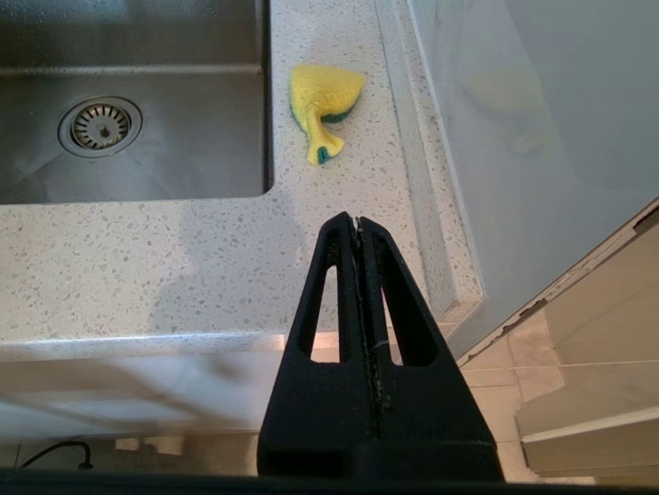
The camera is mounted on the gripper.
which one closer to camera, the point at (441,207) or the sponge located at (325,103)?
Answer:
the point at (441,207)
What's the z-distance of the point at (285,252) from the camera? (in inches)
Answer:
roughly 12.0 in
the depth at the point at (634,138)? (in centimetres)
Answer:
roughly 14.6 cm
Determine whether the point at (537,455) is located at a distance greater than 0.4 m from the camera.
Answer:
yes
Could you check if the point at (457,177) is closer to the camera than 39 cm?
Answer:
yes
